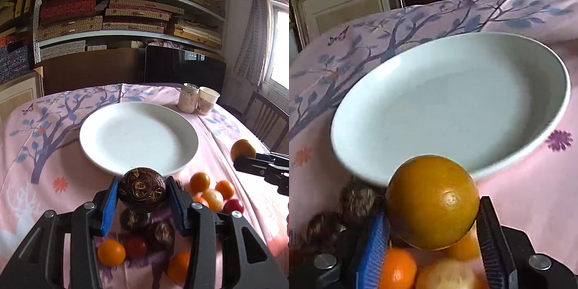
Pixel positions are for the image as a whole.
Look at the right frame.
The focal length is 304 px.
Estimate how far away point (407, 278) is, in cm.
17.6
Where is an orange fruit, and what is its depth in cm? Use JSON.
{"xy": [432, 199], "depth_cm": 10.6}
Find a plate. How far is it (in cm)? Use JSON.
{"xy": [452, 99], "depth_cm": 34.4}
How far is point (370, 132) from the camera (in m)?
0.340
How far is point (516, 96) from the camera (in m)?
0.314
